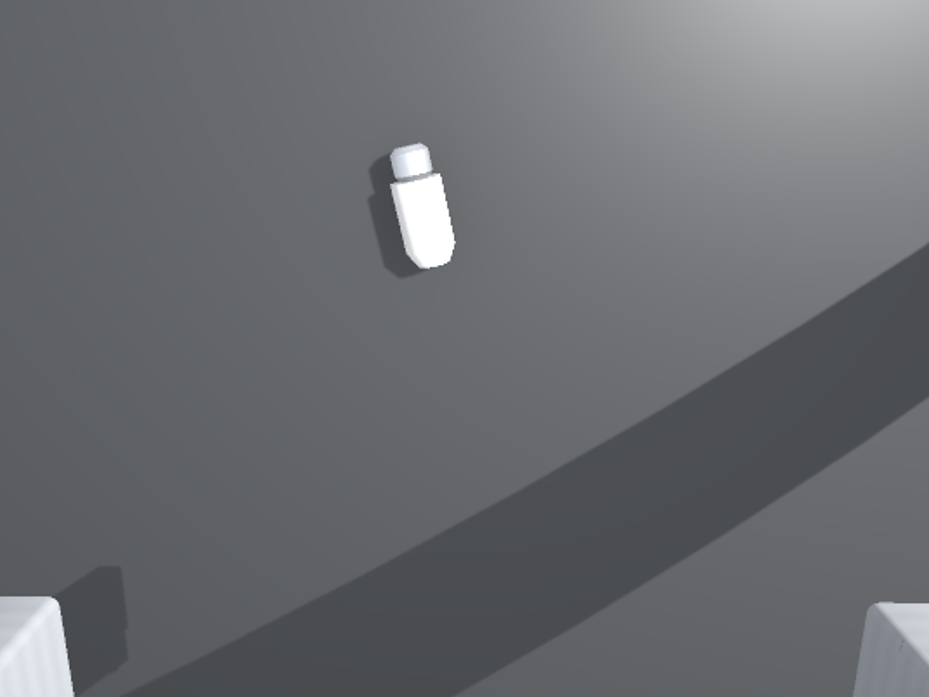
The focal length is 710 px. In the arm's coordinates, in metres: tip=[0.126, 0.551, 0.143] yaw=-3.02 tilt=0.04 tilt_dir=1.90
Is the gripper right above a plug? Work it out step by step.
Plug: at (422, 207)
Where the gripper would land: (455, 266)
Gap right in the image ~ -0.014 m
Gap up in the image ~ 0.030 m
Image right, in the arm's axes = (cos(yaw), sin(yaw)) = (cos(-3.02), sin(-3.02)) = (-0.993, -0.121)
Image up, in the arm's axes = (-sin(yaw), cos(yaw)) = (0.121, -0.993)
Move = gap right * image right + gap up * image up = -0.014 * (-0.993, -0.121) + 0.030 * (0.121, -0.993) = (0.018, -0.028) m
Goal = tip + move = (0.126, 0.551) + (0.018, -0.028) = (0.144, 0.523) m
Distance to move = sqrt(0.018**2 + (-0.028)**2) = 0.033 m
Lined up (within 0.02 m)? 0.033 >= 0.02, so no
